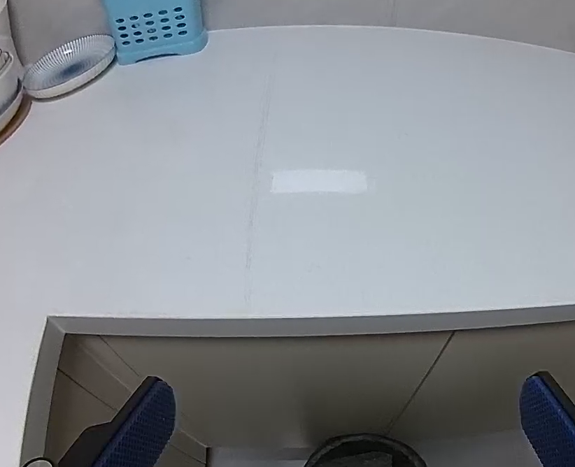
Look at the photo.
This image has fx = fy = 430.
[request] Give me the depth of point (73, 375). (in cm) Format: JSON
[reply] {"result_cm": 44.4}
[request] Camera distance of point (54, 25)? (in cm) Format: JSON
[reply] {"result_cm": 66.9}
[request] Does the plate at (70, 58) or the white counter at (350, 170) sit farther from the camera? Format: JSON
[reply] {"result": "plate"}
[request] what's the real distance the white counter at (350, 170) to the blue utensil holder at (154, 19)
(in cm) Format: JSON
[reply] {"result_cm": 41.9}
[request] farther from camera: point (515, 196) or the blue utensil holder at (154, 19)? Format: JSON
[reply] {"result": "blue utensil holder at (154, 19)"}
